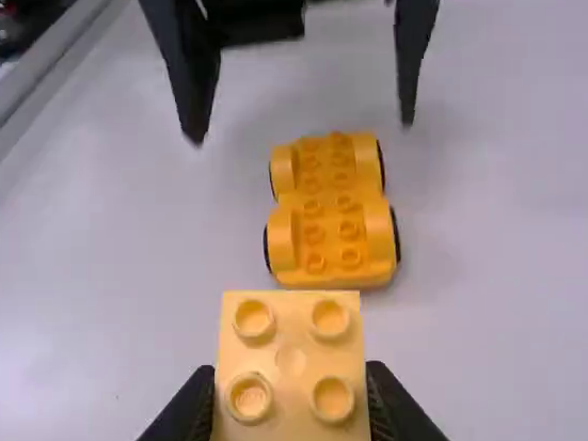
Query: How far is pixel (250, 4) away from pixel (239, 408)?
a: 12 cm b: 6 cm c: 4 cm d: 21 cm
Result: d
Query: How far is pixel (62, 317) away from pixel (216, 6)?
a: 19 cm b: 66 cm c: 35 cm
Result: a
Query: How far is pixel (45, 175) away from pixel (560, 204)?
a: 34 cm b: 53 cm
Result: a
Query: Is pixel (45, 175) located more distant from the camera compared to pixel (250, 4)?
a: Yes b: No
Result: a
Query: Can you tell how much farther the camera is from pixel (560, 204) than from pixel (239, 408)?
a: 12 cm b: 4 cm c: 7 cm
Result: a
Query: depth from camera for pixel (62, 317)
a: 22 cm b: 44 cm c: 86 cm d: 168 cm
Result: a
